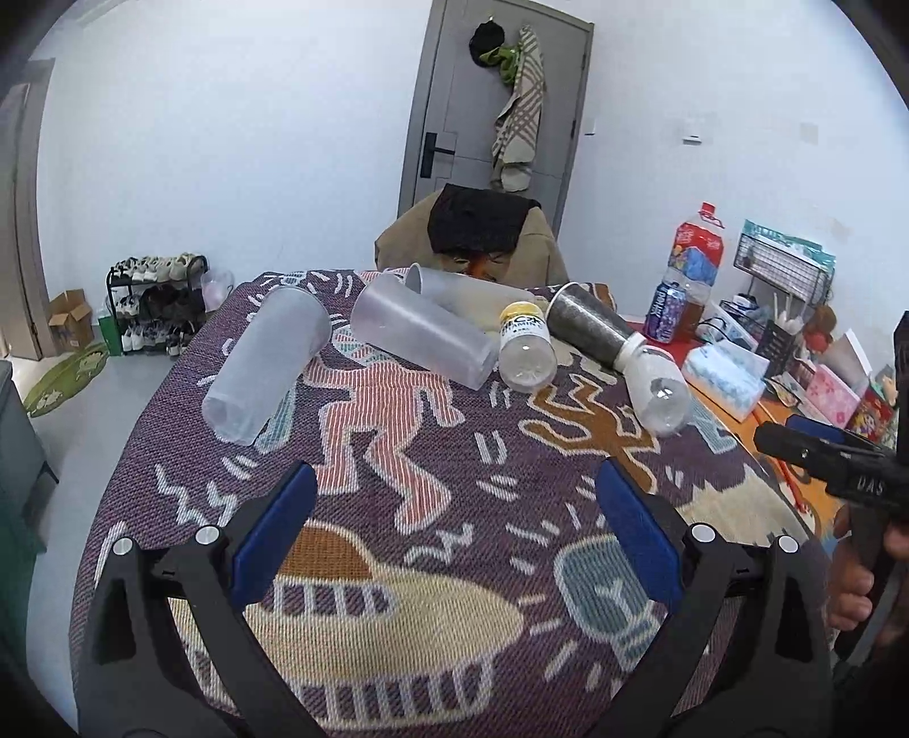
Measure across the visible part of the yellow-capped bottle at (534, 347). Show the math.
Real span ≈ 5.8 cm
Endpoints: (500, 347), (553, 347)
Span in pixels = 553 - 500 = 53 px
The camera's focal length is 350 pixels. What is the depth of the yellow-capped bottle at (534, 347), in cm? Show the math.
Distance = focal length * real span / span in pixels = 350 * 5.8 / 53 = 38.3 cm
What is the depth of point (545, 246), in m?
0.910
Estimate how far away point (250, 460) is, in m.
0.238
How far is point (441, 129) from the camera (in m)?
1.413
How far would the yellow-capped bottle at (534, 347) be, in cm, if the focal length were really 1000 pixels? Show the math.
Distance = focal length * real span / span in pixels = 1000 * 5.8 / 53 = 109.4 cm
